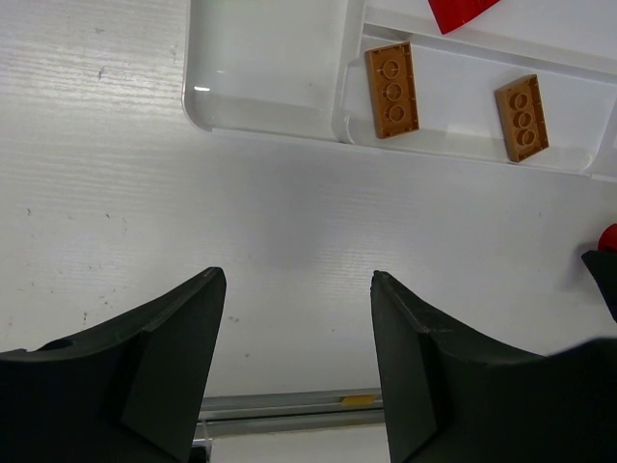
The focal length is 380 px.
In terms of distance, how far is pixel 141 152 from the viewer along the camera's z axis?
271 mm

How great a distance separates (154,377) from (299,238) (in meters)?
0.238

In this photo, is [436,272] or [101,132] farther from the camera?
[436,272]

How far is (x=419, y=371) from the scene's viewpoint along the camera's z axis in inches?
3.12

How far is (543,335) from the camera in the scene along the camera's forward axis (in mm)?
422

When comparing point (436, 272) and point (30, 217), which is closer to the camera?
point (30, 217)

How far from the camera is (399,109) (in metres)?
0.292

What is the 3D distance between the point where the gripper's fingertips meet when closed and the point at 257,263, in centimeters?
17.3

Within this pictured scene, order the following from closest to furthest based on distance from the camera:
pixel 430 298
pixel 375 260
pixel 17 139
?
pixel 17 139, pixel 375 260, pixel 430 298

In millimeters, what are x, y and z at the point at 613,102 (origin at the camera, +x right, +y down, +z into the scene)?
(276, -120, 339)

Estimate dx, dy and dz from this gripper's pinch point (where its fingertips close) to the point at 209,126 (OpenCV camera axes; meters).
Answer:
(-0.066, -0.095, 0.125)

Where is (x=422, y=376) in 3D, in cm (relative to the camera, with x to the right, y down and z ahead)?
(2.3, 2.9, 7.7)

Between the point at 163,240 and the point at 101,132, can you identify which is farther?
the point at 163,240

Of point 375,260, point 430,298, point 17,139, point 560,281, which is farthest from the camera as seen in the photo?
point 560,281

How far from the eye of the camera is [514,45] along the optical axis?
0.987ft

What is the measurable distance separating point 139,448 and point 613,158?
1.472 feet

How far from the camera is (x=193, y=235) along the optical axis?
299mm

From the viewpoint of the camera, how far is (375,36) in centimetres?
27.6

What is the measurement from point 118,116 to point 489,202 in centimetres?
31.6

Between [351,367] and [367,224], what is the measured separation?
0.149 meters

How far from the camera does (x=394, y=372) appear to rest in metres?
0.104

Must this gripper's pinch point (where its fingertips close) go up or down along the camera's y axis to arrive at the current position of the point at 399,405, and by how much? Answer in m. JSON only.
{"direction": "down", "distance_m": 0.028}

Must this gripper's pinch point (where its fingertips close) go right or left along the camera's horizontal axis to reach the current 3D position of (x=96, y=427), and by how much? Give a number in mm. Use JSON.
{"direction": "left", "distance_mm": 31}

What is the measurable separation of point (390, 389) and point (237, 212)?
21.7cm

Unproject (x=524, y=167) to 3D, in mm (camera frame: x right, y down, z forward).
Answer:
(198, -62, 343)

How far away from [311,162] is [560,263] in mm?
291

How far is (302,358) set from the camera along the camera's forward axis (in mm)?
361
